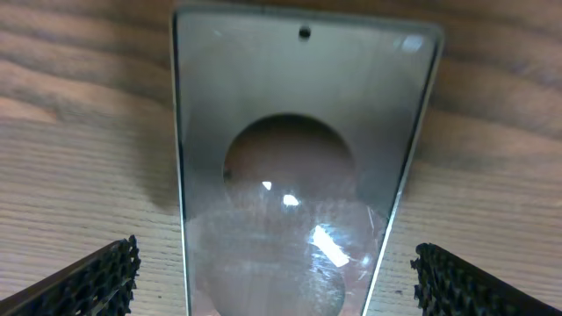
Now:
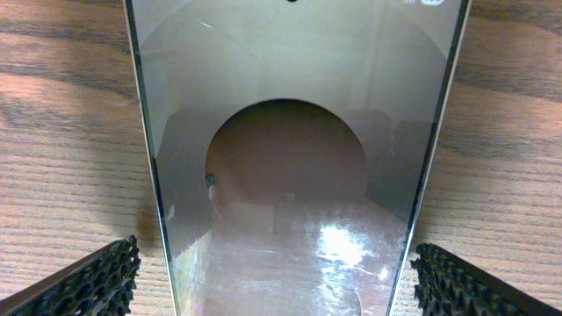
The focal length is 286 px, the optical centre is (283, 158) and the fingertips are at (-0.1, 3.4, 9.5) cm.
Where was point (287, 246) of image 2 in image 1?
[286, 234]
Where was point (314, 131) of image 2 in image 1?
[314, 140]
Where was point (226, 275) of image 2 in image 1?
[232, 257]
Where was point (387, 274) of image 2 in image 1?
[368, 261]
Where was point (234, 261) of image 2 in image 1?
[241, 245]
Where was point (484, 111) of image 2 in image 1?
[451, 132]
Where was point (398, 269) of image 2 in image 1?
[377, 258]
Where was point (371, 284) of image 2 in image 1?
[354, 269]
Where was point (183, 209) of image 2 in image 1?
[201, 198]
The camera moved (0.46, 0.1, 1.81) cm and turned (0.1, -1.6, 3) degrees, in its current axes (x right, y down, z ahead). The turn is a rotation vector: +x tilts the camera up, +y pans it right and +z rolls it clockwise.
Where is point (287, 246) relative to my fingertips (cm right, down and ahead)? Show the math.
Same point in image 1: (286, 234)
Lens distortion: small
Without the rotation = (286, 234) rotated by (-0.1, 1.6, -3) degrees = (298, 234)
Disparity in y = 234 − 246 = -12 px
Pixels from centre = 234 − 158 = 76 px
Depth = (focal length × move down − pixels from centre × move ahead) ÷ disparity = (286 × 0.1 − 76 × 1.81) ÷ (-12) = (28.6 − 137.56) ÷ (-12) = -108.96 ÷ (-12) = 9.1 cm
Right of the camera = (x − centre x) × depth ÷ focal length = (287 − 283) × 9.1 ÷ 286 = 0.1 cm
Down from the camera = (y − centre y) × depth ÷ focal length = (246 − 158) × 9.1 ÷ 286 = 2.8 cm
From the fingertips = (right, down, depth) − fingertips = (0.1, 2.8, 9.1) − (-0.1, 3.4, 9.5) = (0.2, -0.6, -0.4) cm
Is that point where the fingertips would close? yes
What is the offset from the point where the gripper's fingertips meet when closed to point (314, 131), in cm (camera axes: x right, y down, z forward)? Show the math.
Same point in image 1: (314, 140)
Lens distortion: small
Without the rotation = (314, 140) rotated by (-0.1, 1.6, -3) degrees = (321, 139)
Disparity in y = 139 − 131 = 8 px, too small to triangulate
Depth ≈ 8.1 cm
Right of the camera = (x − centre x) × depth ÷ focal length = (314 − 283) × 8.1 ÷ 286 = 0.9 cm
Down from the camera = (y − centre y) × depth ÷ focal length = (131 − 158) × 8.1 ÷ 286 = -0.8 cm
From the fingertips = (right, down, depth) − fingertips = (0.9, -0.8, 8.1) − (-0.1, 3.4, 9.5) = (1.0, -4.2, -1.4) cm
Is that point where the fingertips would close? no
